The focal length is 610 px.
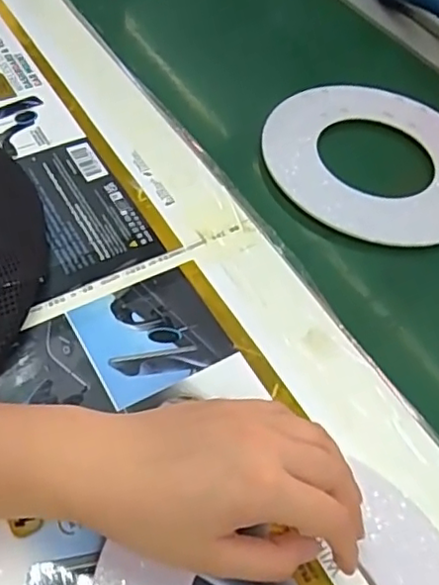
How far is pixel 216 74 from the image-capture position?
764mm

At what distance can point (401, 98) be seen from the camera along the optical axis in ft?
2.016

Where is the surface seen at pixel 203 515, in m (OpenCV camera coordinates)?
(-0.008, 0.094, 0.273)

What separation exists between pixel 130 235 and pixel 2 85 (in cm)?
21.3

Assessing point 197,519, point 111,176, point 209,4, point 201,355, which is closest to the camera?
point 197,519

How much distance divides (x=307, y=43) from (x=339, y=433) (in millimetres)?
506

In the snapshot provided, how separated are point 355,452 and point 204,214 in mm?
201

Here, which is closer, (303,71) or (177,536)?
(177,536)

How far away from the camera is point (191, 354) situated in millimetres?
409

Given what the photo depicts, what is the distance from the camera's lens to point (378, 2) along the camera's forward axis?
744 mm

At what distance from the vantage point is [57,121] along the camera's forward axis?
513 mm

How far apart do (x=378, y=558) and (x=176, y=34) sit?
63.8 cm

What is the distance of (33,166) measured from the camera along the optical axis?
47.9 cm

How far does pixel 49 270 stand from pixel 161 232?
0.299ft

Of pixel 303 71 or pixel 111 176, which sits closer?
pixel 111 176

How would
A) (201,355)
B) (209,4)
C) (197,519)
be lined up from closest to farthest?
(197,519), (201,355), (209,4)

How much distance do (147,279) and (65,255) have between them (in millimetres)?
63

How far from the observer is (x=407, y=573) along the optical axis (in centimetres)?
35.2

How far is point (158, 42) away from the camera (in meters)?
0.779

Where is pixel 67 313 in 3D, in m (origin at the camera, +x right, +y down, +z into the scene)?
(-0.104, 0.013, 0.410)

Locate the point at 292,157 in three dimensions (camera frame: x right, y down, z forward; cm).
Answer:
(6.1, -11.7, 52.9)

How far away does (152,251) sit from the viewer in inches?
17.88
